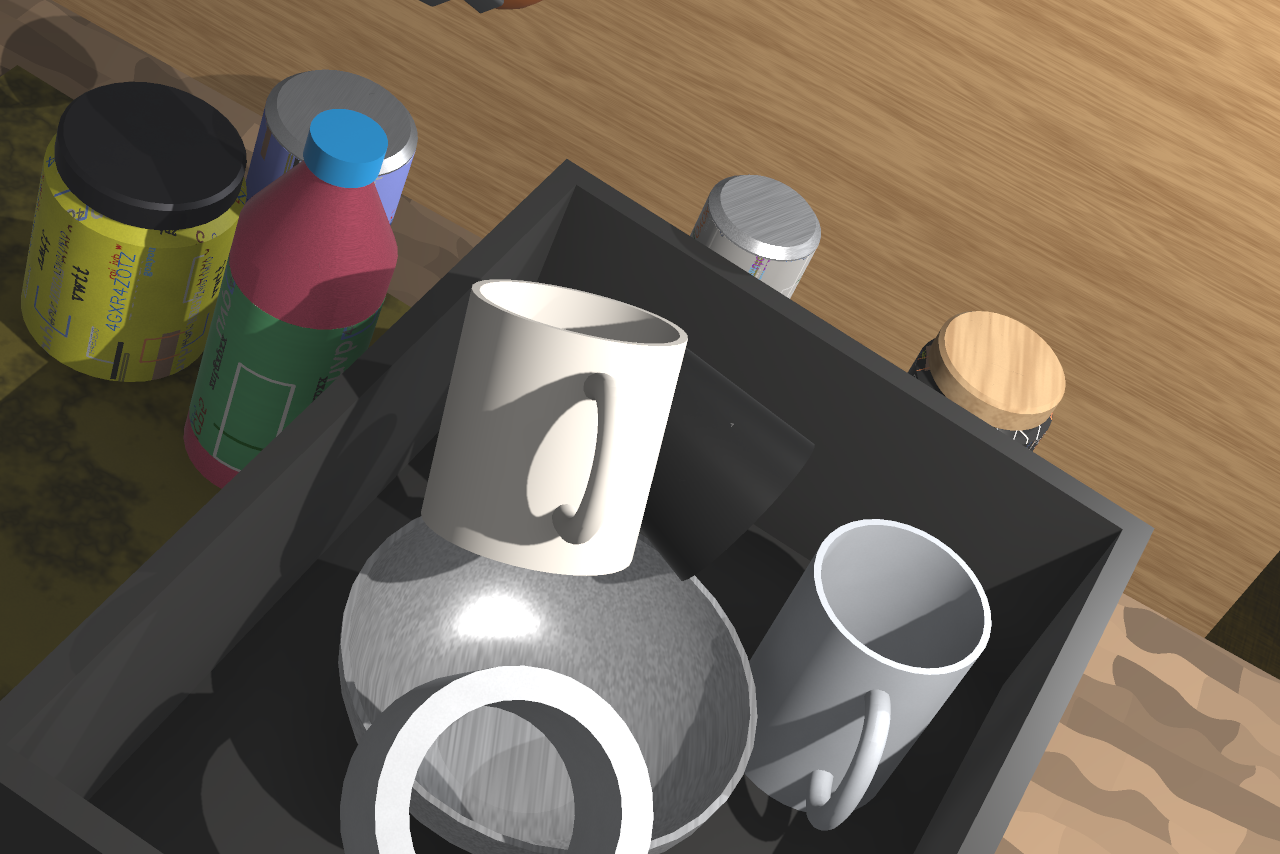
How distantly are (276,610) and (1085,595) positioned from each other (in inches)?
13.10

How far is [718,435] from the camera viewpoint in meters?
0.845

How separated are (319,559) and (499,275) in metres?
0.142

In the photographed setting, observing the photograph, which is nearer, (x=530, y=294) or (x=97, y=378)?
(x=530, y=294)

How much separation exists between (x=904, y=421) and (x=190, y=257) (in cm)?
31.0

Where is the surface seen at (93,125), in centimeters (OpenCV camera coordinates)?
(-22.4, -12.4, 88.4)

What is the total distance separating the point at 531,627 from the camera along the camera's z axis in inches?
35.83

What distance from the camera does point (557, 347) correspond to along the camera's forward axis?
0.762 meters

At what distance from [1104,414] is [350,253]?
2.360 feet

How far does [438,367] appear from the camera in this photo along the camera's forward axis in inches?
35.72

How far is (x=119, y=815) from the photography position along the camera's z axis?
803 millimetres

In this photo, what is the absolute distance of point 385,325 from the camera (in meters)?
1.017

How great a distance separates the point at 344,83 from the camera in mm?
931

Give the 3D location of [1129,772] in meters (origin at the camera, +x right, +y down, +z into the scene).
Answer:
(0.223, 0.157, 0.983)

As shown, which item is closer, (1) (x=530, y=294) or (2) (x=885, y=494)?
(1) (x=530, y=294)

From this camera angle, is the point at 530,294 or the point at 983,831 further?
the point at 530,294

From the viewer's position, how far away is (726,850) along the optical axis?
88.0 cm
